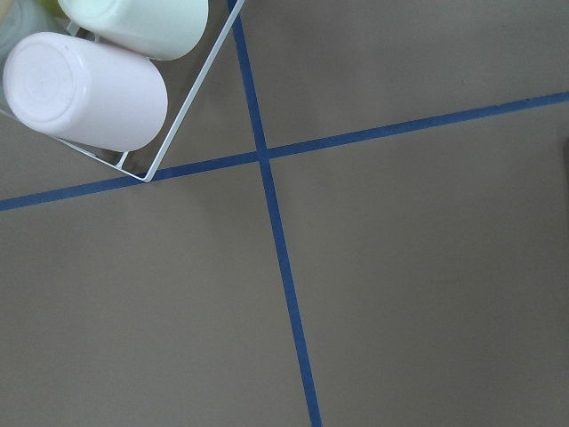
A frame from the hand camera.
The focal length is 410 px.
(1) Distance of the spot at (380,213) from the lens? Roughly is fine. Say it as you would aloud.
Solution: three hundred ninety-six millimetres
(2) What distance is there between the spot at (188,75) and the spot at (396,79)? Roughly is fine. Say it as you would aloud.
Solution: two hundred one millimetres
(3) I'd like the distance from the camera to the spot at (510,168). Roughly is fine. Say it as you would aloud.
Solution: four hundred one millimetres
(4) Between the spot at (380,213) and the spot at (280,166), how far is it? Roughly is fine. Say it as you would aloud.
Solution: one hundred six millimetres
(5) Could you estimate how far the spot at (396,79) is from the camera? Roughly is fine. Say it as you would aloud.
Solution: four hundred three millimetres
(6) Depth estimate for the spot at (244,127), please. Roughly is fine. Say it as you would aloud.
Solution: three hundred ninety-nine millimetres
